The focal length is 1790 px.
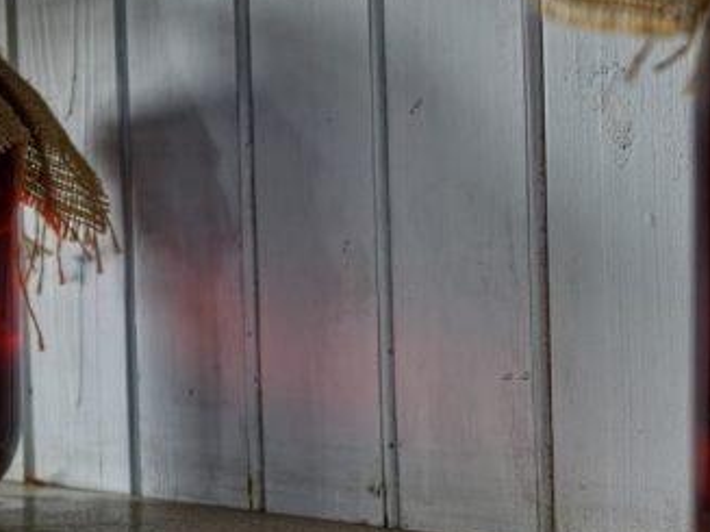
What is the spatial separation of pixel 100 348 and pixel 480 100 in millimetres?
326

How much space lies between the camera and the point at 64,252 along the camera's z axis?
1068 mm

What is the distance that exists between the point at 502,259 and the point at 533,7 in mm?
116

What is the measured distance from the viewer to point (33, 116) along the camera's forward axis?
93cm

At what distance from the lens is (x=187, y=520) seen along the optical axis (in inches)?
36.1

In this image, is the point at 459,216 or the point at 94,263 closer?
the point at 459,216

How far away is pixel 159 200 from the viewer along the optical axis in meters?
1.01

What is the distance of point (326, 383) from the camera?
916mm

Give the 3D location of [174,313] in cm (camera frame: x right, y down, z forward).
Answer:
(-10, 3, 100)

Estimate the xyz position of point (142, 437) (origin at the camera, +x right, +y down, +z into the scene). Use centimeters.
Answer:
(-12, 10, 103)

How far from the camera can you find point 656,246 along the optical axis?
30.6 inches

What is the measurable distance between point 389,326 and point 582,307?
12 cm

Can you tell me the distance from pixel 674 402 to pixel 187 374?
32 centimetres

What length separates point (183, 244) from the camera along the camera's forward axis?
3.26 feet

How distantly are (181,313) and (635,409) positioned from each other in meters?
0.31

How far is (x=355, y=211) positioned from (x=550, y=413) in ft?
0.50

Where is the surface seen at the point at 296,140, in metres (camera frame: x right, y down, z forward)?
(-0.03, -0.07, 0.93)

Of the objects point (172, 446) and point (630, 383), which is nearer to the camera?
point (630, 383)

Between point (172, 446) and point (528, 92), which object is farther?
point (172, 446)

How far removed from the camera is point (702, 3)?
0.55 metres

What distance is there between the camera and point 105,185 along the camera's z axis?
1.04m
